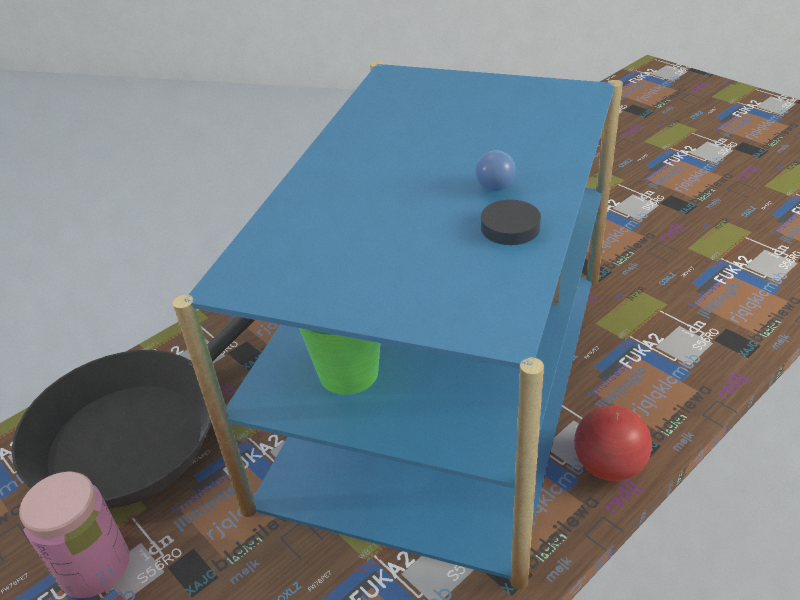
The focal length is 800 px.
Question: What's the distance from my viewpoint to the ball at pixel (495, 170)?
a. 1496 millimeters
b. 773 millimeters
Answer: b.

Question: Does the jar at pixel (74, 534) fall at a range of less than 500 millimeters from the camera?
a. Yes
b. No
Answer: b.

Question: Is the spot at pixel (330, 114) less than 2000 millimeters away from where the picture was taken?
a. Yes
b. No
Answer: b.

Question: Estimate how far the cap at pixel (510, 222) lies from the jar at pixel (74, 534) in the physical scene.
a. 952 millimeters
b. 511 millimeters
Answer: b.

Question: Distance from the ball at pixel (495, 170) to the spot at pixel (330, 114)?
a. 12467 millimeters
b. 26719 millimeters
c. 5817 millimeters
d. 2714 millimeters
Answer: d.

